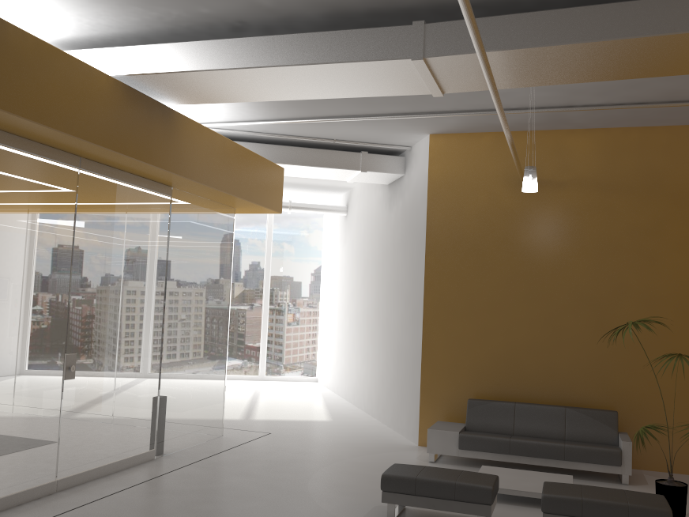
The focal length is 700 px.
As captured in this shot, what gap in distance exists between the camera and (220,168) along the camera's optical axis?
8.71 m

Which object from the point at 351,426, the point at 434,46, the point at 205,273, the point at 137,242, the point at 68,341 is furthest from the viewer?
the point at 351,426

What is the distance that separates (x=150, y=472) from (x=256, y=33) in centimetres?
480

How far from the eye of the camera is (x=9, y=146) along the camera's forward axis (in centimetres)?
607

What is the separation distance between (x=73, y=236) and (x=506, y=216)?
19.0ft

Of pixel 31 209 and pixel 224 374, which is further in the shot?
pixel 224 374

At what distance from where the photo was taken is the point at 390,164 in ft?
37.3

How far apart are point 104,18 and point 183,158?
5.92ft

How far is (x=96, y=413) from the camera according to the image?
287 inches

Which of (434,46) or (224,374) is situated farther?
(224,374)

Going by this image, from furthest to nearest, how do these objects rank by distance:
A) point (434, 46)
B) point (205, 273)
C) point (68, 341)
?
point (205, 273)
point (68, 341)
point (434, 46)

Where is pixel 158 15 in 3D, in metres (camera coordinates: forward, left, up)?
(6.41, 1.71, 2.23)

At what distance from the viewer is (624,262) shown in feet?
30.7

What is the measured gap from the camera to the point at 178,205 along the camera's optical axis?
28.6 ft

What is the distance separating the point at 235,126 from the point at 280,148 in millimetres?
935

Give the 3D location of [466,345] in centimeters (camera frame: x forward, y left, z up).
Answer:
(989, -172, -122)

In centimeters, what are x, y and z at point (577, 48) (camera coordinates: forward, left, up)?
(561, -185, 167)

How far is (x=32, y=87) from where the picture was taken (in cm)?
563

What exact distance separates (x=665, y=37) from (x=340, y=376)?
433 inches

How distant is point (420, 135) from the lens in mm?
10399

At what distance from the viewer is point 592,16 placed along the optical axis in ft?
18.0

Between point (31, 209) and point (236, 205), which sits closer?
point (31, 209)

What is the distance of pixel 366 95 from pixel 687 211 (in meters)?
4.88
